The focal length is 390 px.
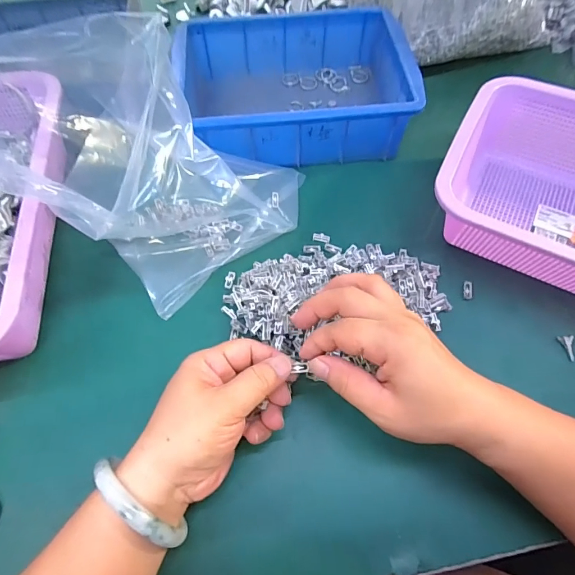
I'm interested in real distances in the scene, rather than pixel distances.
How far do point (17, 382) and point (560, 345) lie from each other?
45.1 cm

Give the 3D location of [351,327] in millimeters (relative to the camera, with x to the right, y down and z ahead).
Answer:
(39, 24, 238)

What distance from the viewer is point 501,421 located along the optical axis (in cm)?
22.1

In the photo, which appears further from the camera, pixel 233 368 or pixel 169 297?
pixel 169 297

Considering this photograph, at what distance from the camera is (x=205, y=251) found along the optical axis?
0.364m

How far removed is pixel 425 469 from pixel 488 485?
40mm

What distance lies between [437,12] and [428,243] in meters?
0.290

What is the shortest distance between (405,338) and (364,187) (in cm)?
23.4

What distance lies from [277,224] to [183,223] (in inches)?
3.66

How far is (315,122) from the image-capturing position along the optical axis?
37.3cm

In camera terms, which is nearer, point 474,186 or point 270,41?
point 474,186

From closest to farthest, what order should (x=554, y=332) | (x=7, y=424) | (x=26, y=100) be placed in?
(x=7, y=424) < (x=554, y=332) < (x=26, y=100)

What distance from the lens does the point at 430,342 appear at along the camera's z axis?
0.225 metres

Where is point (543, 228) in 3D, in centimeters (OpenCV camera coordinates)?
(24.7, -5.7, 37.6)

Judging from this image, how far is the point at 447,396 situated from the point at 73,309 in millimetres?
313

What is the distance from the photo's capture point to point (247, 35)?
44.7 centimetres

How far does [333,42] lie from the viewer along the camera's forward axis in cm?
46.0

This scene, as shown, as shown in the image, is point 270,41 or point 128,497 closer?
point 128,497

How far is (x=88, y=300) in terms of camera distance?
1.144 ft

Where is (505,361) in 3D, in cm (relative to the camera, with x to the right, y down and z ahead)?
(18.1, 6.1, 32.3)

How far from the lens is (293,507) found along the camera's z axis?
26.8 cm

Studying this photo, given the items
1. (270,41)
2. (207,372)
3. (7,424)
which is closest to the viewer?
(207,372)

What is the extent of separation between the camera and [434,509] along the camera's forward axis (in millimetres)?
265
